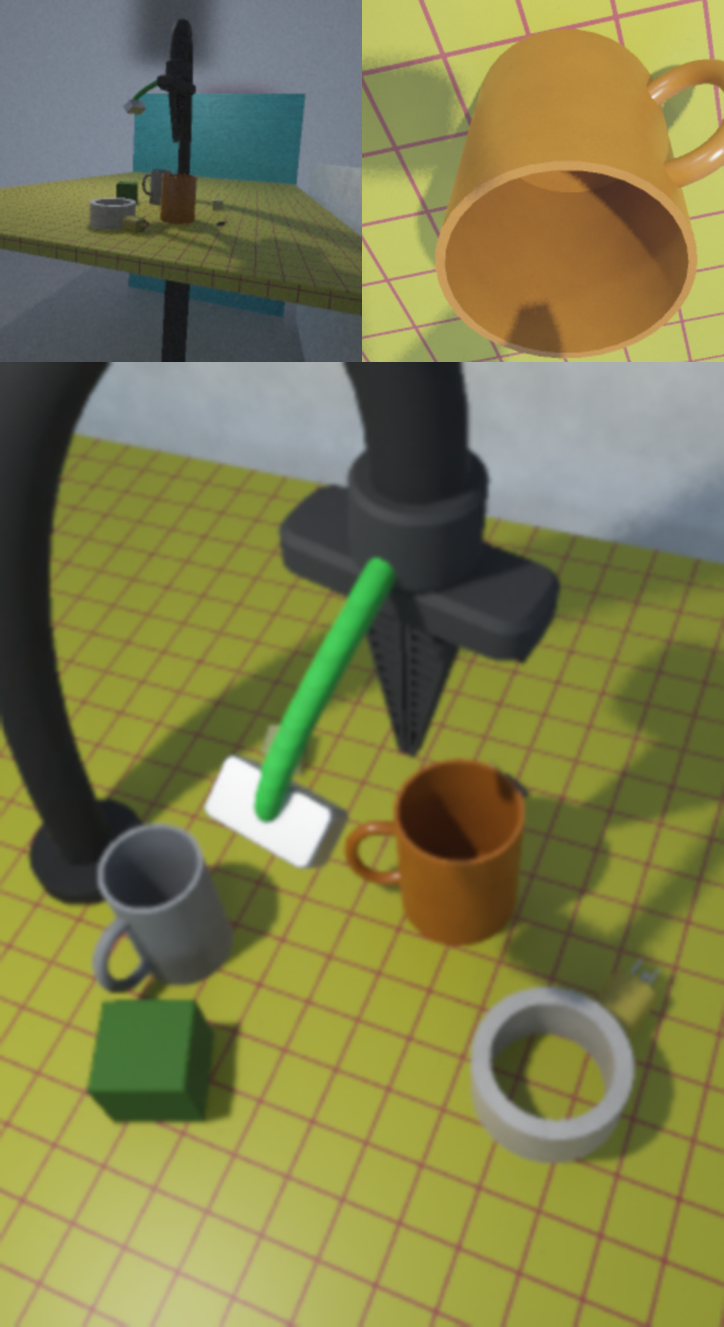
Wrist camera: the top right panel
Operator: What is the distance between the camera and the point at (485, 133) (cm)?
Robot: 21.7 centimeters.
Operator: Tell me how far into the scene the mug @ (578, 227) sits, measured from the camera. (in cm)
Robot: 28.8 centimeters.
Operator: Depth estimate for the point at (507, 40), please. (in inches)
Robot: 10.8 inches.
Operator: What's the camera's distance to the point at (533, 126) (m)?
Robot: 0.201 meters.
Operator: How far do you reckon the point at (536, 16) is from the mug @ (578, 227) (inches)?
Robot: 3.7 inches.
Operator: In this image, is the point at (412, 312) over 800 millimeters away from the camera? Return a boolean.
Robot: False
